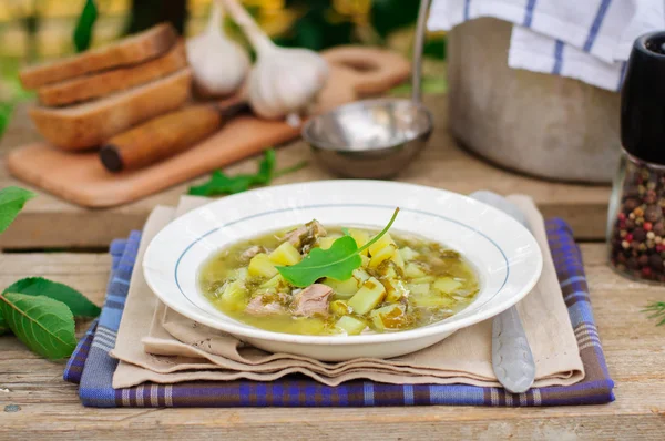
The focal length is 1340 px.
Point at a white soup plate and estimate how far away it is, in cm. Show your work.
Pixel: (346, 206)
Edges: (146, 256), (539, 253)
Apparent size = √((539 - 146)² + (256 - 253)²) = 393 px
Physical size ≈ 23.8 cm
Depth = focal length · physical size / apparent size = 1340 · 23.8 / 393 = 81.2 cm
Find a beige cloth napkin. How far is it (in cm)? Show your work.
Pixel: (427, 366)
Edges: (118, 339), (573, 339)
Apparent size = 573 - 118 = 455 px
Physical size ≈ 25.5 cm
Depth = focal length · physical size / apparent size = 1340 · 25.5 / 455 = 75.1 cm
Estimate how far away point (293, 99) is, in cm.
107.9
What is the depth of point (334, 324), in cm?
72.9
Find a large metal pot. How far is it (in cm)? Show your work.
Pixel: (528, 111)
Edges: (448, 58), (614, 168)
Apparent size = √((614 - 448)² + (168 - 58)²) = 199 px
Physical size ≈ 14.5 cm
Depth = focal length · physical size / apparent size = 1340 · 14.5 / 199 = 97.6 cm
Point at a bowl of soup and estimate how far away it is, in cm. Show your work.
Pixel: (343, 267)
Edges: (143, 267), (539, 264)
Apparent size = √((539 - 143)² + (267 - 264)²) = 396 px
Physical size ≈ 23.0 cm
Depth = focal length · physical size / apparent size = 1340 · 23.0 / 396 = 77.8 cm
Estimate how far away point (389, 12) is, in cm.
140.0
